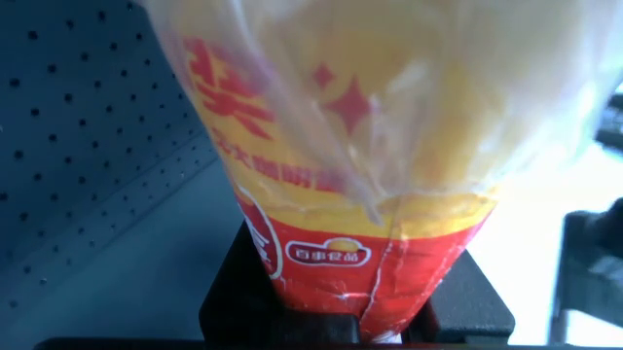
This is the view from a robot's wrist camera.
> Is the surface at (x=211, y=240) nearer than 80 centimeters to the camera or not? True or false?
True
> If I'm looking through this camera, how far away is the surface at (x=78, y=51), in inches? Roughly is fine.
9 inches
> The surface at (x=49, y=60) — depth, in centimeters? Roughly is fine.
23 centimeters
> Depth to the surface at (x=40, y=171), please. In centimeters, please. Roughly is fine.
26 centimeters
